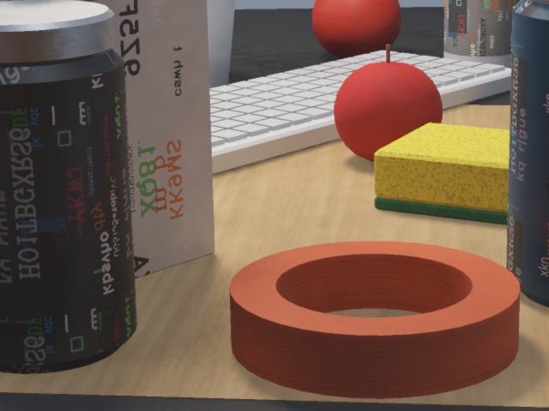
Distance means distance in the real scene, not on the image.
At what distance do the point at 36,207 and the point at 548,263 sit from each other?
20.9 centimetres

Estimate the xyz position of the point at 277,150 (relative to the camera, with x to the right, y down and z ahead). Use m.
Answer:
(0.002, -0.032, 0.857)

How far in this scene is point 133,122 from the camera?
2.074 feet

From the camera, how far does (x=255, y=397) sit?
520 millimetres

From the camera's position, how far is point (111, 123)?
0.54 m

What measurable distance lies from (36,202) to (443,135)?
0.31 metres

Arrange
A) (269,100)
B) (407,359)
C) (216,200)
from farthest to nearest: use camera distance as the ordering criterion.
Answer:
1. (269,100)
2. (216,200)
3. (407,359)

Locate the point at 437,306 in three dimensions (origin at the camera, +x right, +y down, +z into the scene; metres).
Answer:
(0.066, 0.041, 0.594)

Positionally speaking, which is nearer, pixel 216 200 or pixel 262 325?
pixel 262 325

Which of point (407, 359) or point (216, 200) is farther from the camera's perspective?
point (216, 200)

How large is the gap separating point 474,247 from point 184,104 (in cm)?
15.3

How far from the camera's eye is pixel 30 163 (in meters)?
0.52

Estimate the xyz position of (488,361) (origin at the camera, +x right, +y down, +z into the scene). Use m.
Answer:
(0.078, 0.057, 0.530)

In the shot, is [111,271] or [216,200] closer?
[111,271]

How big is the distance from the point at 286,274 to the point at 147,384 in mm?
79

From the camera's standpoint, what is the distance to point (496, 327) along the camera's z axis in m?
0.53

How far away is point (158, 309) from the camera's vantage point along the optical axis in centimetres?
61.1

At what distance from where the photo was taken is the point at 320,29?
1148 mm

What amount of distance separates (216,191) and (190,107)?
140 millimetres

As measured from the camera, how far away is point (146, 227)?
64.9cm

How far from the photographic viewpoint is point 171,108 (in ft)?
2.12

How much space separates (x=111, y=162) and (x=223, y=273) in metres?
0.13

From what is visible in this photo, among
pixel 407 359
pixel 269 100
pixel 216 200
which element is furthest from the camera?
pixel 269 100
